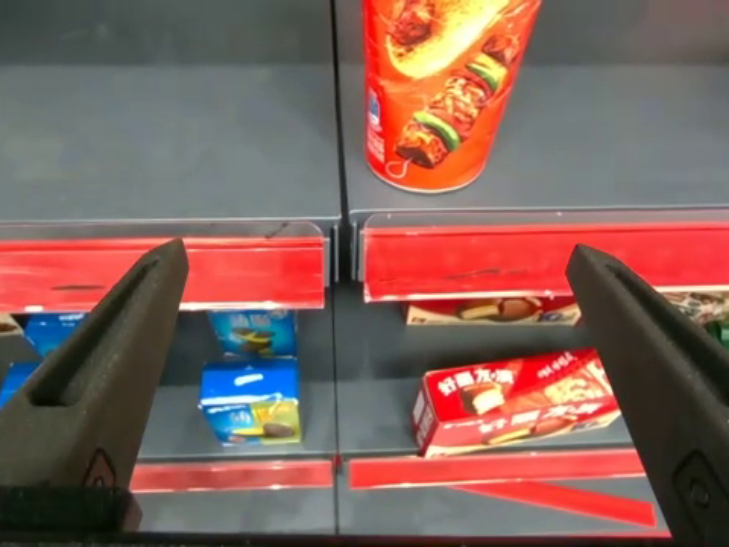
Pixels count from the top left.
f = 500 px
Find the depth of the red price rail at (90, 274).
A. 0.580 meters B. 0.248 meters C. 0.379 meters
B
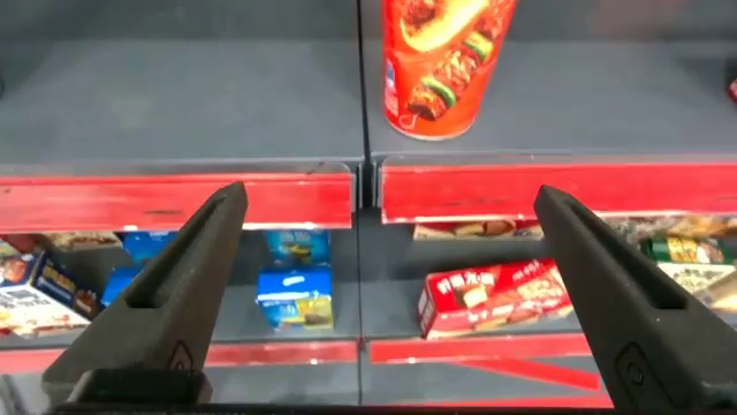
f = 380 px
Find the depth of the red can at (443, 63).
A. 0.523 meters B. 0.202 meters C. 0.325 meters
B
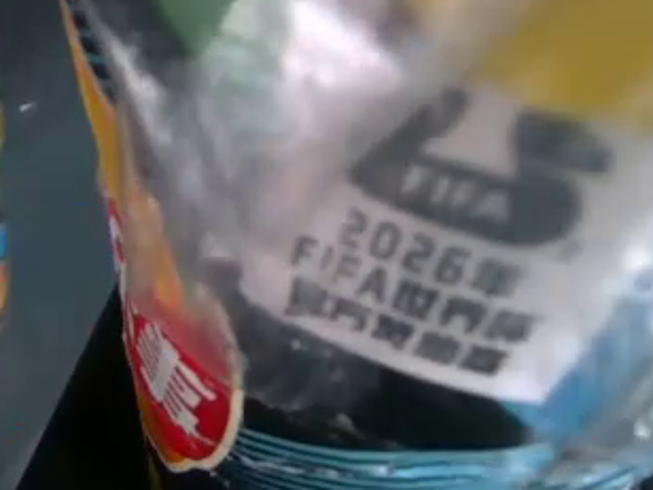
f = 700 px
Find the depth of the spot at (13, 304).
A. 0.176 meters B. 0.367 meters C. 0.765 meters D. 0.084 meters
B
